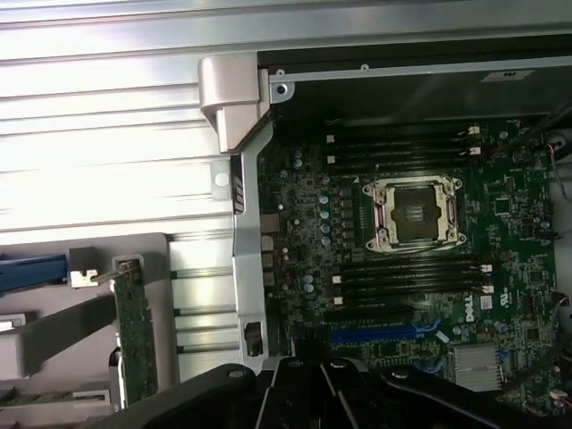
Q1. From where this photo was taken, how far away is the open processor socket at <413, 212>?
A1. 353 mm.

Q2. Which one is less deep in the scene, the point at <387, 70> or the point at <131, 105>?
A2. The point at <387, 70>.

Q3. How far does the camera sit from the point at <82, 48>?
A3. 373 mm.

